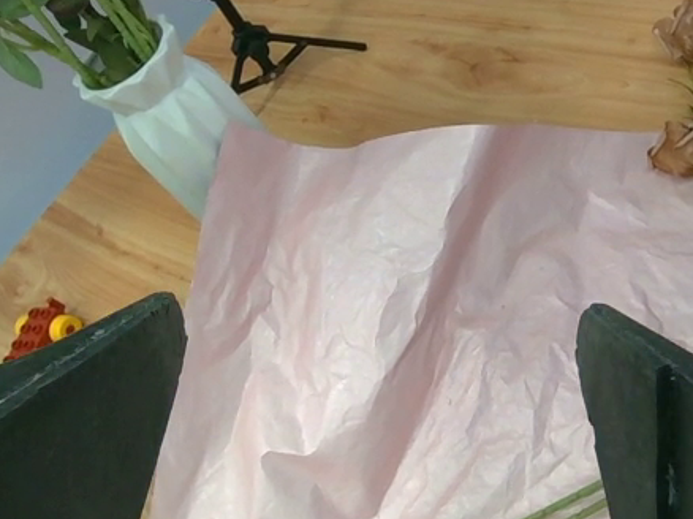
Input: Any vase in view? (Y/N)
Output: Y.
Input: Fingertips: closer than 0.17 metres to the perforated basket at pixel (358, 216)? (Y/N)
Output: I can't see the perforated basket here.
